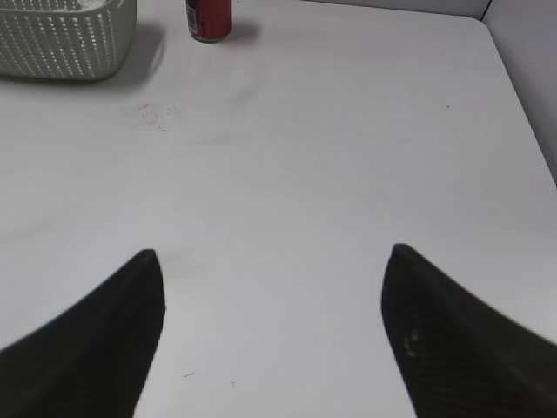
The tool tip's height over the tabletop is 20.4cm.
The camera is 31.5cm above the tabletop.
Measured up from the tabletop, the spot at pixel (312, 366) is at 0.0cm.
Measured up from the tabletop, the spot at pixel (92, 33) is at 6.6cm.
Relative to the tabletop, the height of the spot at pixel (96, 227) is 0.0cm.
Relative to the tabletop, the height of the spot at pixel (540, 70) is 2.4cm.
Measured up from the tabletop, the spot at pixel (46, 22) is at 8.0cm.
